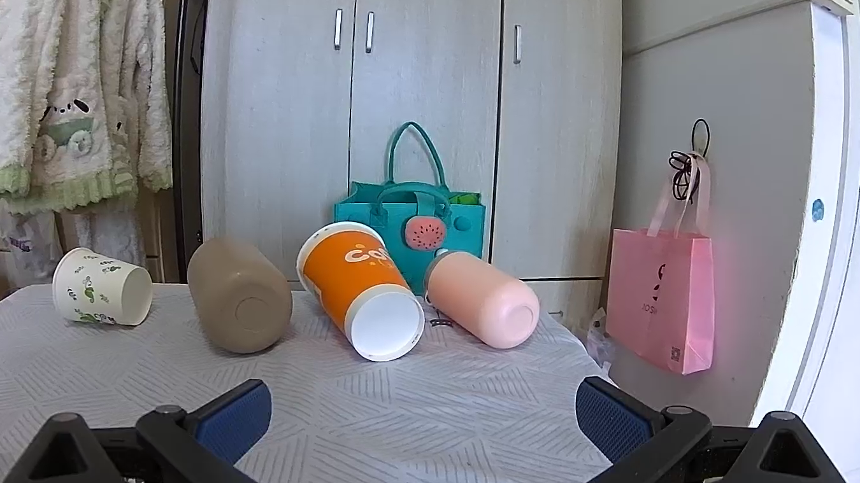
(1) Between the pink bag at column 662, row 303 and the image centre, which has the larger pixel x-coordinate, the centre or the object?
Solution: the object
(2) If we want the pink cup at column 483, row 298 and the tan cup at column 239, row 295 less likely to touch, which way should the pink cup at column 483, row 298 be nudged sideways in the picture, left or right?
Solution: right
(3) Is it true that the tan cup at column 239, row 295 is anywhere but the left half of the image?
Solution: no
